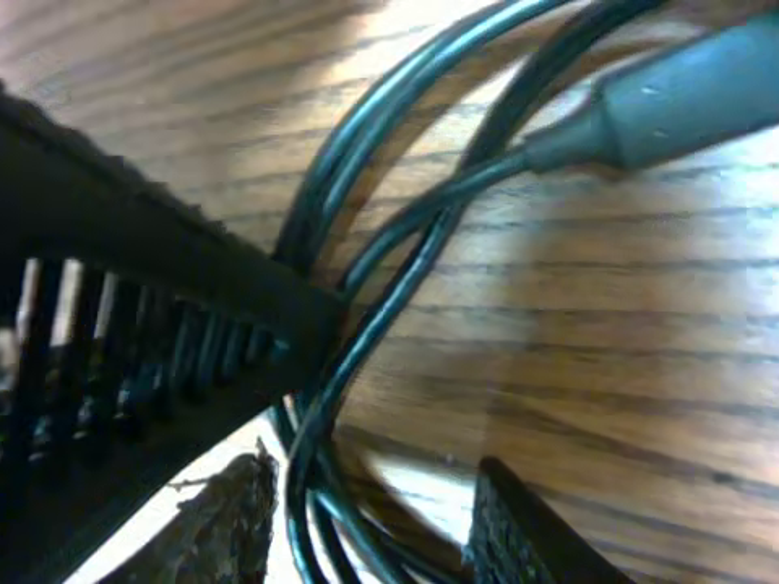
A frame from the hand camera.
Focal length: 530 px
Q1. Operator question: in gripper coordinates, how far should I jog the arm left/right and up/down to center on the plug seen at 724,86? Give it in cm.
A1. Right 4.8 cm, up 6.7 cm

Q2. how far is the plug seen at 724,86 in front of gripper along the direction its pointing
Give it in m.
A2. 0.006 m

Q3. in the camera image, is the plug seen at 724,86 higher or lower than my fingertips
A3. Higher

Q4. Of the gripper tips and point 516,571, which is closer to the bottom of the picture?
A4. Point 516,571

